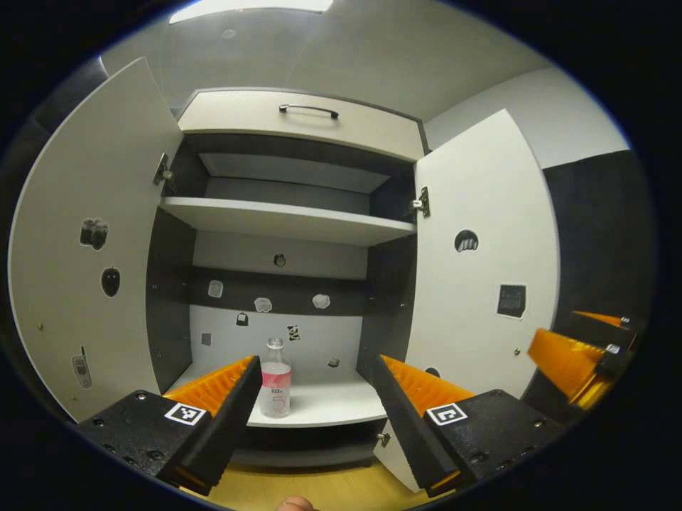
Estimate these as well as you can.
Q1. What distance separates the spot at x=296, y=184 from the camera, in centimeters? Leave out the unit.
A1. 60

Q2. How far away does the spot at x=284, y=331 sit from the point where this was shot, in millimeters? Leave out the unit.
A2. 566

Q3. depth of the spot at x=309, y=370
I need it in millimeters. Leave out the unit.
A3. 569

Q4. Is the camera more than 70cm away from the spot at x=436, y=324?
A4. No

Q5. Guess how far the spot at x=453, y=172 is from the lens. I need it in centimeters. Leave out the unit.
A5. 31

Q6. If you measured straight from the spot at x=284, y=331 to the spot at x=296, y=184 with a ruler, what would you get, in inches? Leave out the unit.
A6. 18

